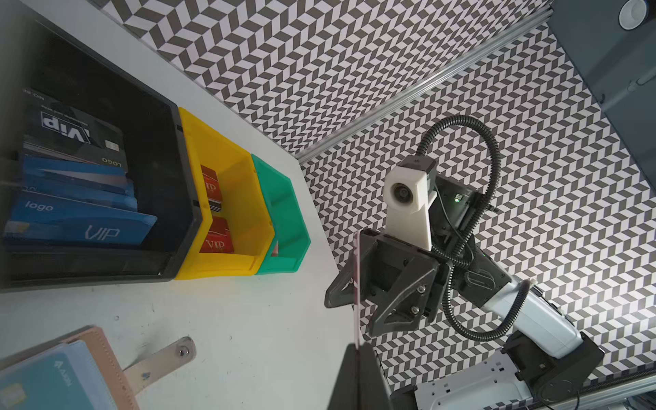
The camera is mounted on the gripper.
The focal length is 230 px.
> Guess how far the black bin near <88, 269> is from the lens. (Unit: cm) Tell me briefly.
Close to 17.4 cm.
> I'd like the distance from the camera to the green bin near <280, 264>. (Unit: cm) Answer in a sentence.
The depth is 41.5 cm.
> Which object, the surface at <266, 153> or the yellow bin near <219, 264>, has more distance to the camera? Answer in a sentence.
The surface at <266, 153> is the farther one.
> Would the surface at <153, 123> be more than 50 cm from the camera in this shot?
Nope
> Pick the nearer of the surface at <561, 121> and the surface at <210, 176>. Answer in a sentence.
The surface at <210, 176> is closer.
